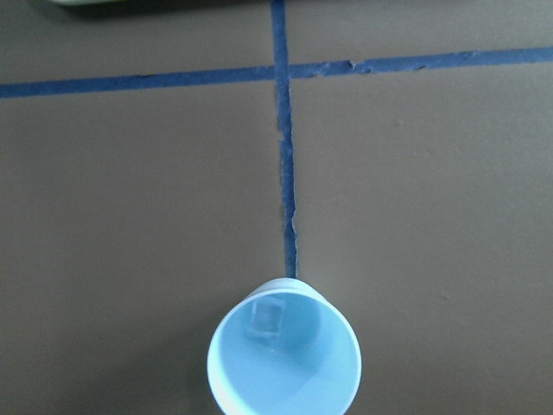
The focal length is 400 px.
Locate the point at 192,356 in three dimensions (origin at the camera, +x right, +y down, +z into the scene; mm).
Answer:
(-61, 107, 284)

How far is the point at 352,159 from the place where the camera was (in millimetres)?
280

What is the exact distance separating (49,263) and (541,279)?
348 mm

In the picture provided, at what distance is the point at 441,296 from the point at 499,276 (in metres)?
0.044

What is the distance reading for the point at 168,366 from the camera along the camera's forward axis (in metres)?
0.285

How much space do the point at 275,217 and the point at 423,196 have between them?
4.13 inches

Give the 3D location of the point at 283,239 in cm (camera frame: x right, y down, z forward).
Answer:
(0.4, 2.4, 28.2)

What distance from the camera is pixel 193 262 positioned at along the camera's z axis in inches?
11.14

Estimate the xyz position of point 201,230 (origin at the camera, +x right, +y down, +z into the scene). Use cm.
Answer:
(-5.4, 1.7, 28.2)

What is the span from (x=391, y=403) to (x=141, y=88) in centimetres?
28.4

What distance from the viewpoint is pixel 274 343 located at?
280 millimetres

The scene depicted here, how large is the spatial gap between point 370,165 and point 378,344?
0.415ft

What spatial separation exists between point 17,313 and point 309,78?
267mm

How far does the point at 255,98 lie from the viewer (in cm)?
27.9

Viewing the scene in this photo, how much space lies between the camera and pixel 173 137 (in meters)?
0.281

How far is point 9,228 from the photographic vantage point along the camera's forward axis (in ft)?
0.932

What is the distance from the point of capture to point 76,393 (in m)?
0.286

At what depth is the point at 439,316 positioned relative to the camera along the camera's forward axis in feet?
0.923
